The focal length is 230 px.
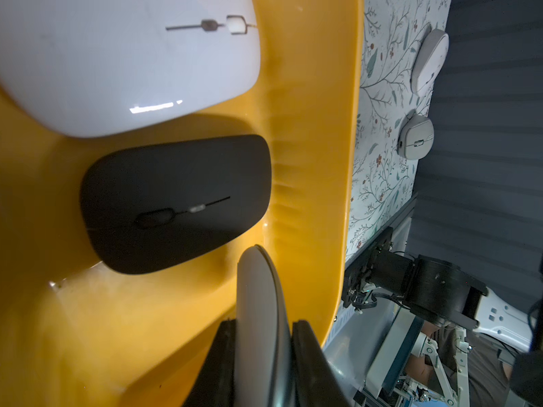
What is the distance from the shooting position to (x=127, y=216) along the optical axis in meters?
0.09

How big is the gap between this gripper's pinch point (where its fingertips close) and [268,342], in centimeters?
2.5

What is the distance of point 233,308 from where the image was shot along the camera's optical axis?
0.599 feet

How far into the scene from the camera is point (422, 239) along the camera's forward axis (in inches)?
25.58

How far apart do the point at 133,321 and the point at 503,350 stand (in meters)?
0.52

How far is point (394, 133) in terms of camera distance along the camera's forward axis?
375 millimetres

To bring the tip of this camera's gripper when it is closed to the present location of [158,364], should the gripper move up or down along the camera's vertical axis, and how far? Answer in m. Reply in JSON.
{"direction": "down", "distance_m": 0.045}

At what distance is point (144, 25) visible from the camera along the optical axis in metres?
0.08

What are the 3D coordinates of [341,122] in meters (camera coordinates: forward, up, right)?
(0.128, 0.042, 0.038)

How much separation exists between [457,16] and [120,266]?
2.307 ft

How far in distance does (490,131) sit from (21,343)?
2.342 ft

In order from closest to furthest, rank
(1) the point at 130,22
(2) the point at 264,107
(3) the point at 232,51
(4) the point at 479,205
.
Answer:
(1) the point at 130,22
(3) the point at 232,51
(2) the point at 264,107
(4) the point at 479,205

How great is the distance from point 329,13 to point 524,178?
0.62 meters

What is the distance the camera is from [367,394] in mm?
686

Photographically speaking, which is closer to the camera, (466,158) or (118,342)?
(118,342)

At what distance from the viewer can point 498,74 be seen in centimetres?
46.9

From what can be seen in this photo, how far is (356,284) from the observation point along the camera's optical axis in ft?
1.26

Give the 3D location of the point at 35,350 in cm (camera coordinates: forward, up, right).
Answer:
(8.0, -5.1, -8.7)

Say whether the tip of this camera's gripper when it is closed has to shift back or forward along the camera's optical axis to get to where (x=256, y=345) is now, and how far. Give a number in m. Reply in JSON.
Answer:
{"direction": "back", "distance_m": 0.024}

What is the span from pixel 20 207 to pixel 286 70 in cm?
13.7

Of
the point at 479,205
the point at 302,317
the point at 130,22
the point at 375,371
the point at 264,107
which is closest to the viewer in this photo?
the point at 130,22

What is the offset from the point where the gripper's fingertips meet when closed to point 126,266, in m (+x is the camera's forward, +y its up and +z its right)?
(0.002, 0.024, -0.059)

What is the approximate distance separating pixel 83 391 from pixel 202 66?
0.487 ft

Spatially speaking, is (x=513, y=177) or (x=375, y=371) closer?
(x=513, y=177)

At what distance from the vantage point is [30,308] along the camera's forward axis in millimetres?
84

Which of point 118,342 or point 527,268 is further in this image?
point 527,268

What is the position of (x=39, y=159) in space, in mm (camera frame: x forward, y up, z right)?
(81, 16, -87)
